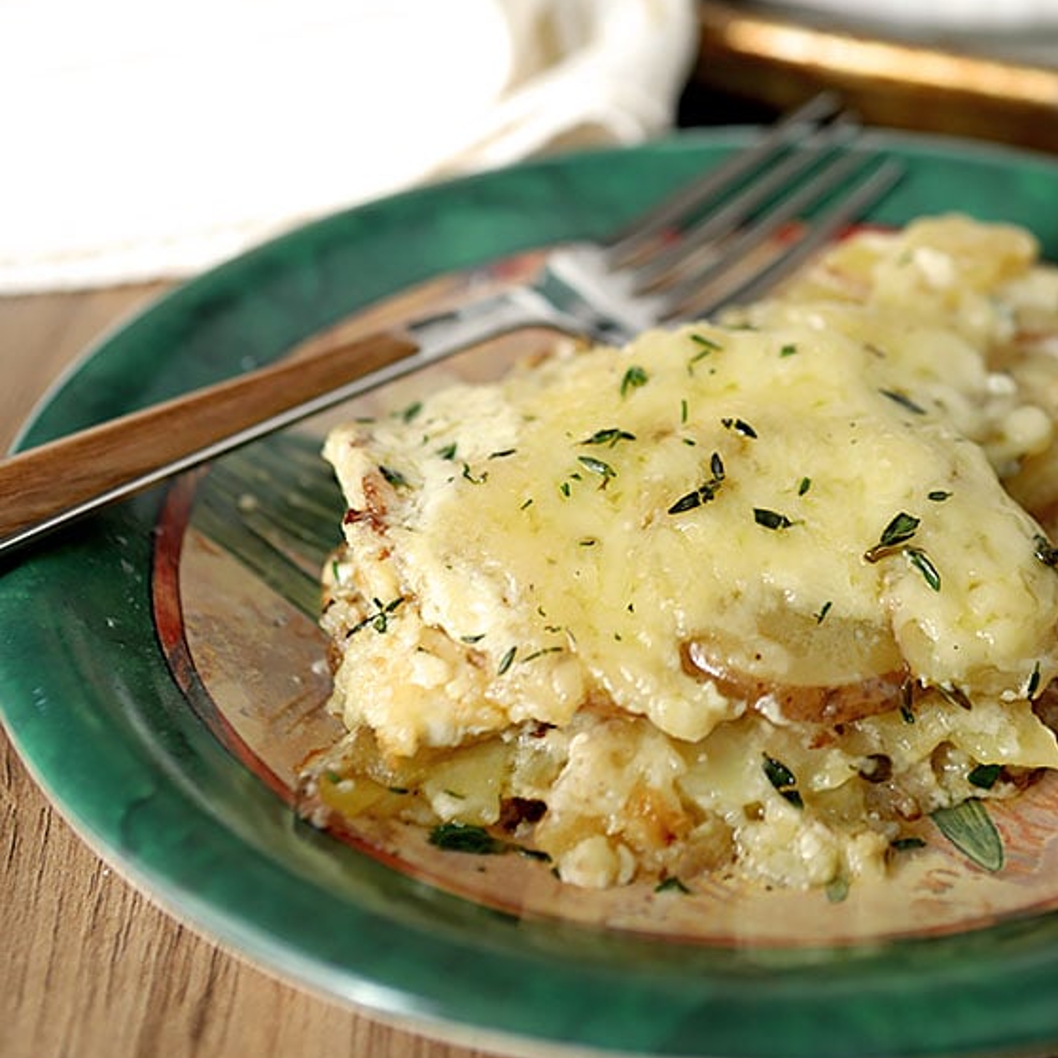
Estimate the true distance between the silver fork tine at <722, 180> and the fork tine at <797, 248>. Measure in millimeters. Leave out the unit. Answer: 20
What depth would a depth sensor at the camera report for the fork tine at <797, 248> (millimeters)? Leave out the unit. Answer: 510
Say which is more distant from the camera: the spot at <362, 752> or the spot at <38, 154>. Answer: spot at <38, 154>
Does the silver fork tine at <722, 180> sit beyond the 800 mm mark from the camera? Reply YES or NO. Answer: NO.
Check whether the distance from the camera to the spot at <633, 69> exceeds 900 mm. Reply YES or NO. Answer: NO.
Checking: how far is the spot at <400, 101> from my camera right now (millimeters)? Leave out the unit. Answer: 564
